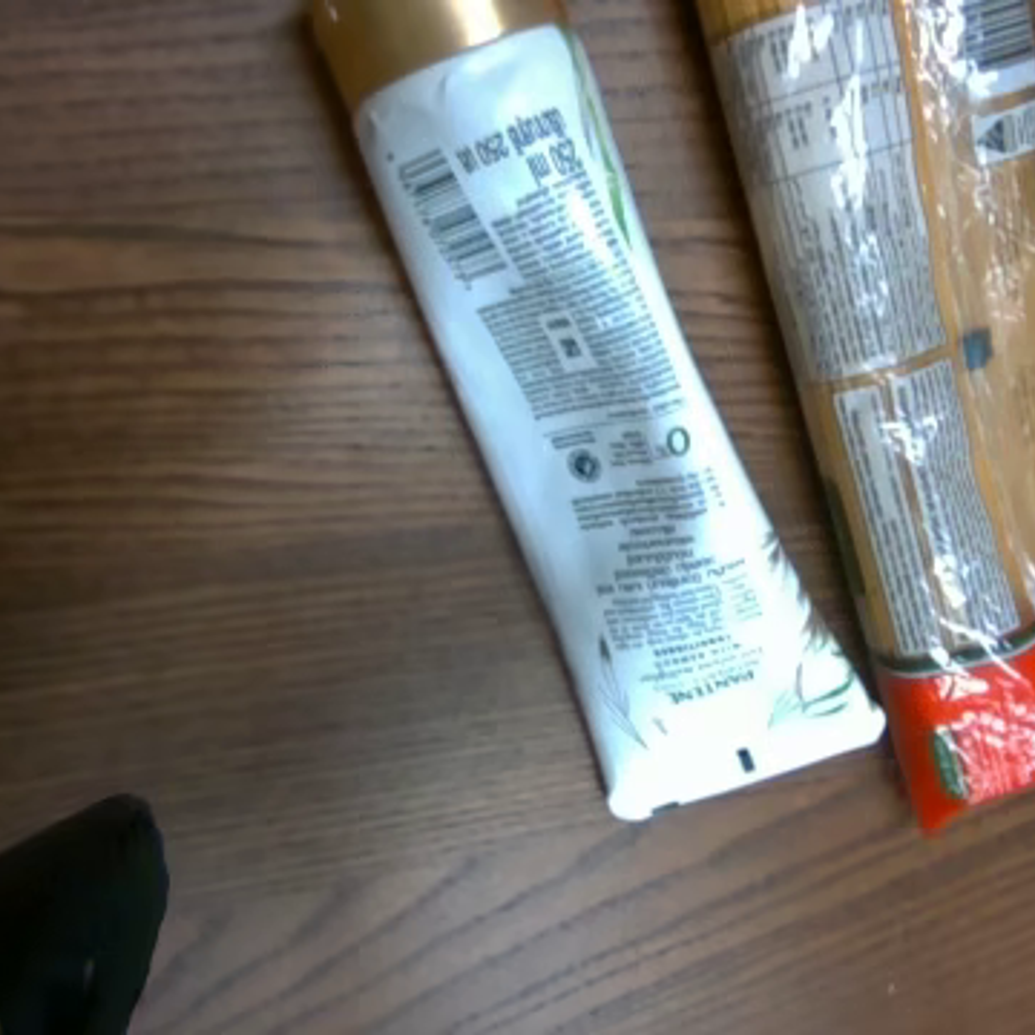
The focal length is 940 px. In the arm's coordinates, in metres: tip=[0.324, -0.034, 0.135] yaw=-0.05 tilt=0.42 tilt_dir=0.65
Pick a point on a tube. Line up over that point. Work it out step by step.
Tube: pixel (590, 432)
Going straight down, the gripper lands at: (443, 548)
Offset right in the image ~ 0.028 m
Offset up in the image ~ 0.031 m
Image right, in the arm's axes = (cos(yaw), sin(yaw)) = (cos(-0.05), sin(-0.05)) = (0.999, -0.050)
Image up, in the arm's axes = (-sin(yaw), cos(yaw)) = (0.050, 0.999)
Move = offset right * image right + offset up * image up = 0.028 * (0.999, -0.050) + 0.031 * (0.050, 0.999) = (0.030, 0.030) m
Goal = tip + move = (0.324, -0.034) + (0.030, 0.030) = (0.354, -0.004) m
Distance to move = sqrt(0.030**2 + 0.030**2) = 0.042 m
Lined up before the move (within 0.02 m)? 0.042 >= 0.02, so no
